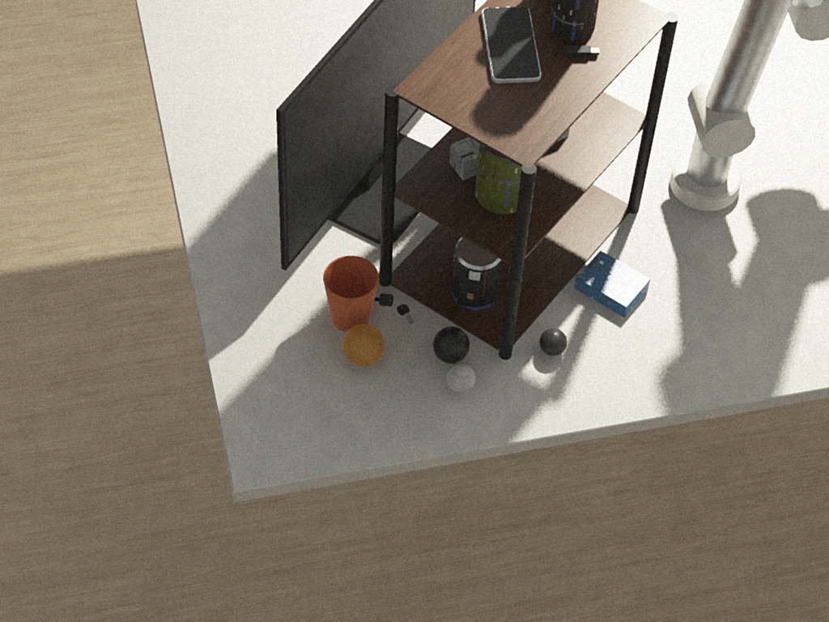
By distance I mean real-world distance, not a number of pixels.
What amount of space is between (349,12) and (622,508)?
112.8 cm

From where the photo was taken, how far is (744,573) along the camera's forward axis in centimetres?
362.2

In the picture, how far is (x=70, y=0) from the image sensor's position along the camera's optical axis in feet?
14.749

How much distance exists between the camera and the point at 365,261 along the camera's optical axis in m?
2.852

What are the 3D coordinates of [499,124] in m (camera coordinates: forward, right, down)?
(2.577, 0.117, -0.257)

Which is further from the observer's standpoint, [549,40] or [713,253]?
[713,253]

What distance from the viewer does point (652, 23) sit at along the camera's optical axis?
2.706 m

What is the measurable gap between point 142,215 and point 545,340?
1.504 metres

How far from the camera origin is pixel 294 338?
2.883m

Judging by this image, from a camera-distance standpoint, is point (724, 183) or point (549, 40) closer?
point (549, 40)

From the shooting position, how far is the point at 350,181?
9.610 ft

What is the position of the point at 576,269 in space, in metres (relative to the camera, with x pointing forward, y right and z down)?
(2.977, 0.257, -0.066)

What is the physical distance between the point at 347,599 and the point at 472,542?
0.273 metres

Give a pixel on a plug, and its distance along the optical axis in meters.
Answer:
[580, 51], 2.651 meters

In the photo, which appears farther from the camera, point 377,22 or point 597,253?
point 597,253

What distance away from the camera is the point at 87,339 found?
3.899m

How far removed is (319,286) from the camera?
115.96 inches

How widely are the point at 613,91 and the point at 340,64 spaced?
2.296ft
